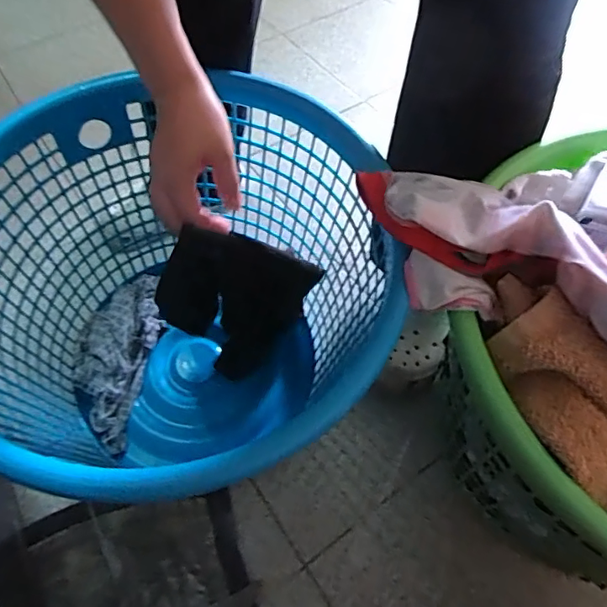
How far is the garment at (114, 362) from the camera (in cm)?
71.5
